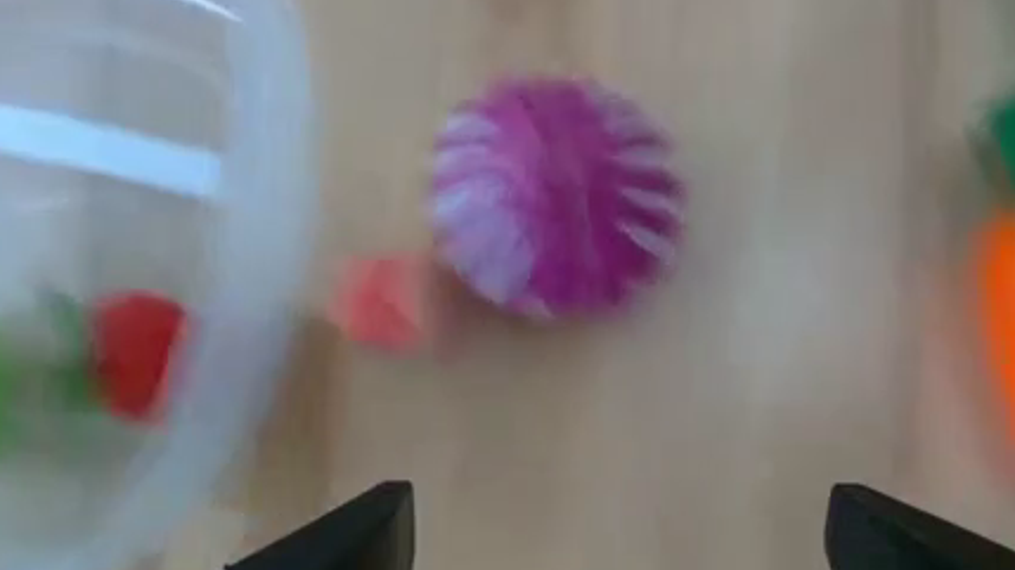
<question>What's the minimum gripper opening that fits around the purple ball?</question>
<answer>About 5.3 centimetres.</answer>
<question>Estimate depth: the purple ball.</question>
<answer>About 15.4 centimetres.</answer>
